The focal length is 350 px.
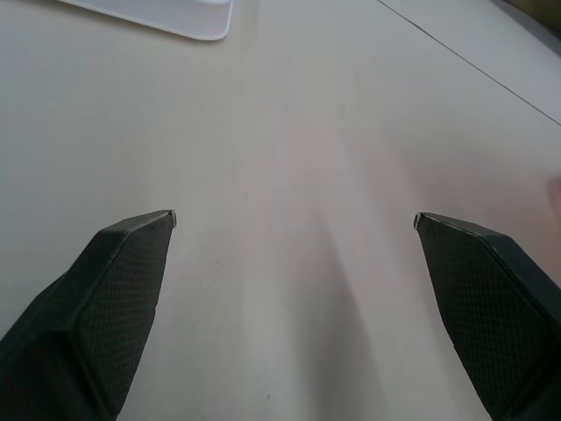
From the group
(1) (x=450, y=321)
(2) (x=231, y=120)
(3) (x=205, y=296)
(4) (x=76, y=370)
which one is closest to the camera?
(4) (x=76, y=370)

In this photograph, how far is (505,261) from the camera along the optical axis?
0.064 metres

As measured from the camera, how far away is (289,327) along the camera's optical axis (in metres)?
0.113

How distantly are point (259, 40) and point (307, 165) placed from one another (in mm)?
91

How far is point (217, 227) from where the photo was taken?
0.124 metres

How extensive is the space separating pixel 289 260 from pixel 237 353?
0.038 m

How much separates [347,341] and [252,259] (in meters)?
0.043

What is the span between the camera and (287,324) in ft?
0.373

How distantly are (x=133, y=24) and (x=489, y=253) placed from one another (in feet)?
0.586

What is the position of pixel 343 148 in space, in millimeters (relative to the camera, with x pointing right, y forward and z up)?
(33, 173, 31)

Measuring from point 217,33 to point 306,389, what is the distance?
0.174 meters

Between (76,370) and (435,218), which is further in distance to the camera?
(435,218)

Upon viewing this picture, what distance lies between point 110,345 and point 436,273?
76 millimetres

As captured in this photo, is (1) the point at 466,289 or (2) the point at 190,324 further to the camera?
(2) the point at 190,324

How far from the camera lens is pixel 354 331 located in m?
0.120

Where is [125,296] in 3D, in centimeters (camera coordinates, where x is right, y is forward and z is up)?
(-3.0, 6.8, -1.7)

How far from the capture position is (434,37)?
298mm

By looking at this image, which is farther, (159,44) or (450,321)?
(159,44)

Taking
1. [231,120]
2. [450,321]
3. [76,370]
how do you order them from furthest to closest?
1. [231,120]
2. [450,321]
3. [76,370]

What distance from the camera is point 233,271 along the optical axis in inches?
4.61

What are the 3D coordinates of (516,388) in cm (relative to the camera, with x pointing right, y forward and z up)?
(4.2, 6.0, -3.2)

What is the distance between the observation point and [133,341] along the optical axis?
0.072 metres

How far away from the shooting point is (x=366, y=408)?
0.106m
